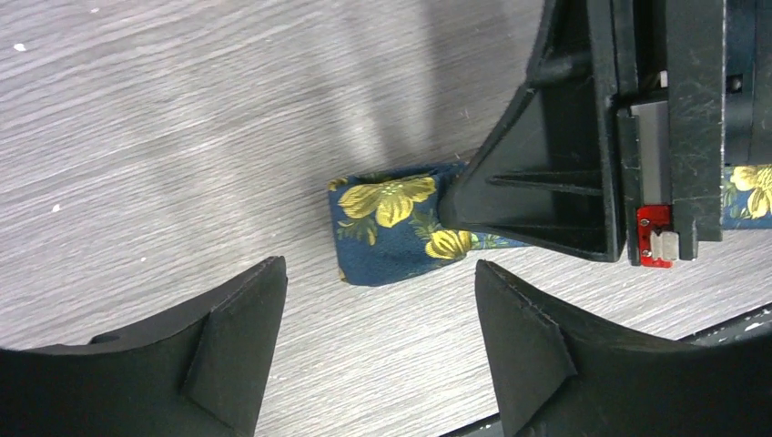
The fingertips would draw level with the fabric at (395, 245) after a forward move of 2.2 cm.
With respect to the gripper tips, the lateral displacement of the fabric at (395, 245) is 0.7 cm right.
